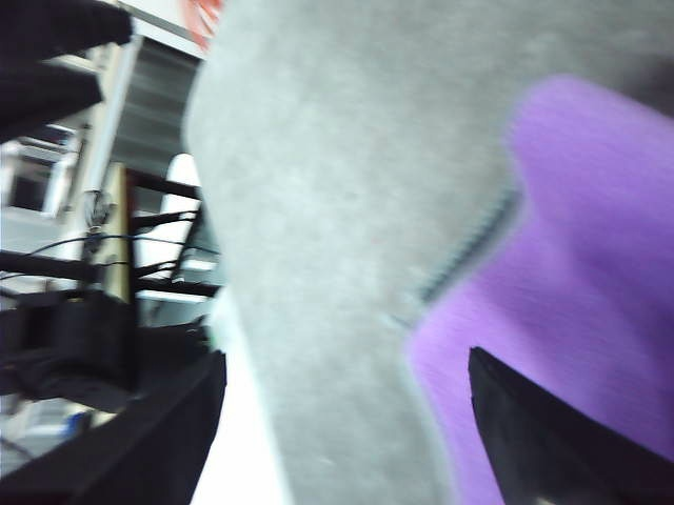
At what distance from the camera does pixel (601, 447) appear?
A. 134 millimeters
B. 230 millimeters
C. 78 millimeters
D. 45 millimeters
C
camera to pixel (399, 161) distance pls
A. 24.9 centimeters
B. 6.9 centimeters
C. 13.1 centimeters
A
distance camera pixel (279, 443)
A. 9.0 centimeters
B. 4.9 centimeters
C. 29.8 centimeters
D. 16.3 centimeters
C
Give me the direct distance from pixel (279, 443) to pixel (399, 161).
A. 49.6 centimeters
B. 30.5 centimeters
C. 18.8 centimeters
C
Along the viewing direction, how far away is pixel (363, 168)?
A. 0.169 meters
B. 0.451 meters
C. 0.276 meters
C
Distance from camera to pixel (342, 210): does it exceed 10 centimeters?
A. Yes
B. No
A
